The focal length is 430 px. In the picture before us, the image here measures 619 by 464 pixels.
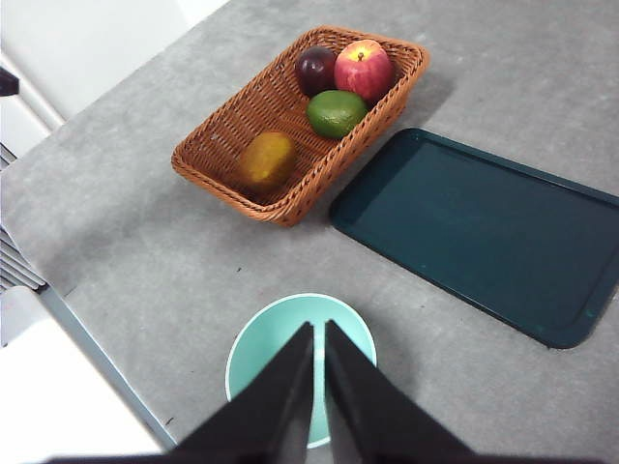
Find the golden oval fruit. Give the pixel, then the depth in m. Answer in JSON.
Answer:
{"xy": [265, 158], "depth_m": 0.484}

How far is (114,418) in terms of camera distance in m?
0.409

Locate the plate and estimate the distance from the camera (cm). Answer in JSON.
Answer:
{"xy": [485, 232], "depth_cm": 42.0}

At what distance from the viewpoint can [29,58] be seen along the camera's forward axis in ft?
4.021

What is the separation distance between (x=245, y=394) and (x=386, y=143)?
1.531 ft

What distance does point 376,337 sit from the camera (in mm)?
391

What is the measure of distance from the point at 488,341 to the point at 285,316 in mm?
175

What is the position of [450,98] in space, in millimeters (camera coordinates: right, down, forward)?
(165, -165, 545)

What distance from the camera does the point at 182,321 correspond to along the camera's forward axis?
1.483 feet

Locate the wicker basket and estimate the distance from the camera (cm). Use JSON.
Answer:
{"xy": [291, 197], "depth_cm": 42.9}

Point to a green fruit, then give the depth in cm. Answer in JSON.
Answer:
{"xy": [335, 112], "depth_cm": 49.4}

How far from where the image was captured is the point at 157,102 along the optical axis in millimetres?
706

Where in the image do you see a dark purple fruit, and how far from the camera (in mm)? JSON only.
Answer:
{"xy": [315, 69], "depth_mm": 536}

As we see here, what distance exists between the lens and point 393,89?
1.583ft

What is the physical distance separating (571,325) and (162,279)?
403 millimetres

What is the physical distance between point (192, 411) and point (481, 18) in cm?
62.1

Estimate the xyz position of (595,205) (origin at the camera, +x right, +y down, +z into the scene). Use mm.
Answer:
(258, -24, 407)

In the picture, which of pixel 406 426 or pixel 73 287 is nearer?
pixel 406 426

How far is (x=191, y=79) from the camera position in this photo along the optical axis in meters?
0.723

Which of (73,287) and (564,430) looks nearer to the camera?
(564,430)

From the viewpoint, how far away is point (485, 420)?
332mm

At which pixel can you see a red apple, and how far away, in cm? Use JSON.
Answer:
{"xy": [363, 69], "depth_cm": 49.6}

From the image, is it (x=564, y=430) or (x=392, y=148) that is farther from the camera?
(x=392, y=148)
